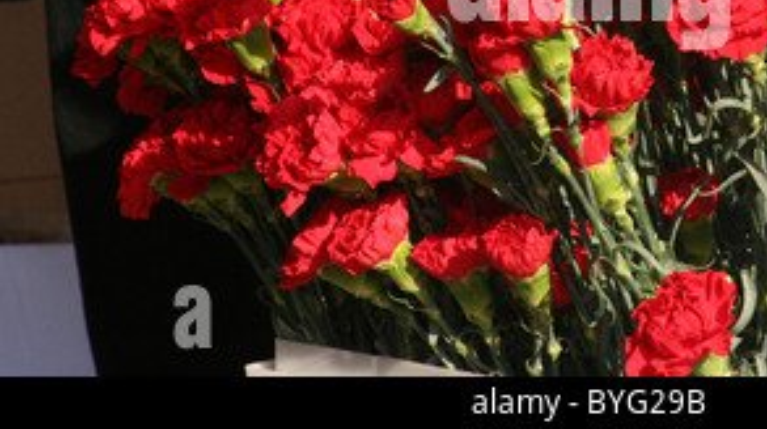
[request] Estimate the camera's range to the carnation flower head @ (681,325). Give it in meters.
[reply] The camera is separated from the carnation flower head @ (681,325) by 1.18 m.
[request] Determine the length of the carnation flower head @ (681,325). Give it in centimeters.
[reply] In the real world, the longest dimension of the carnation flower head @ (681,325) is about 6 cm.
